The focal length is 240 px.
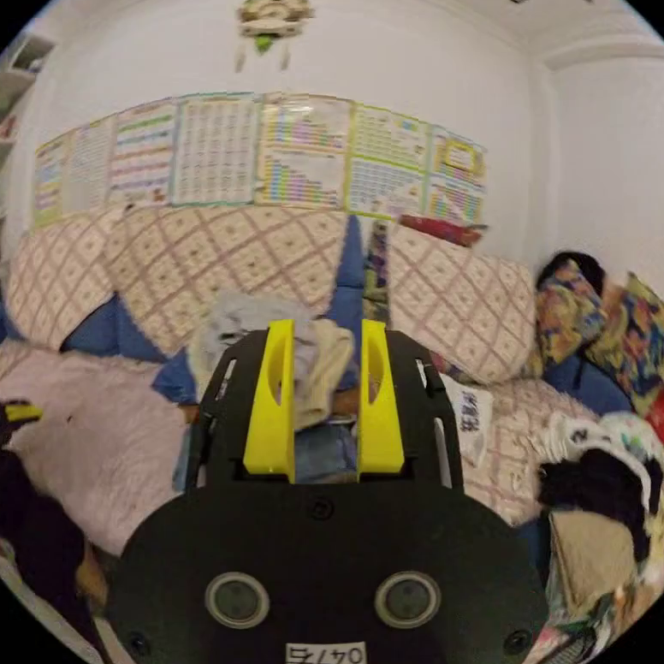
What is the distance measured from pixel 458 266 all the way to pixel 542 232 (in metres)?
0.969

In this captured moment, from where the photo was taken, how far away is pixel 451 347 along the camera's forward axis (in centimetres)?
89.7

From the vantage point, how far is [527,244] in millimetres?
1234

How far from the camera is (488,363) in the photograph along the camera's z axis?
36.69 inches

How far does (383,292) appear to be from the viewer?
0.921m

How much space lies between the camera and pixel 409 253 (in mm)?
915

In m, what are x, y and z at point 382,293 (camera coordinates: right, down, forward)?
(0.200, -0.153, 0.924)

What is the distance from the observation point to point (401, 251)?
35.85 inches

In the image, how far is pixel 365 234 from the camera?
959 mm

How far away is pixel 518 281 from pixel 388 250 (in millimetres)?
848

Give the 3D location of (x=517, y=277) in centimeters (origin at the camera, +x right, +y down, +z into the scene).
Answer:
(103.6, -29.8, 108.3)

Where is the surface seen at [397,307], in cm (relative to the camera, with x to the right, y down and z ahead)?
(24.5, -9.1, 87.5)

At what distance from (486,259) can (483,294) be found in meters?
0.195

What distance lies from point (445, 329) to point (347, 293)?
1.382 ft

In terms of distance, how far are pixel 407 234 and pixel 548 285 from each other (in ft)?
3.544

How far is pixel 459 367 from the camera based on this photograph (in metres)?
0.905

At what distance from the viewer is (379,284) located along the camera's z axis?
3.043ft
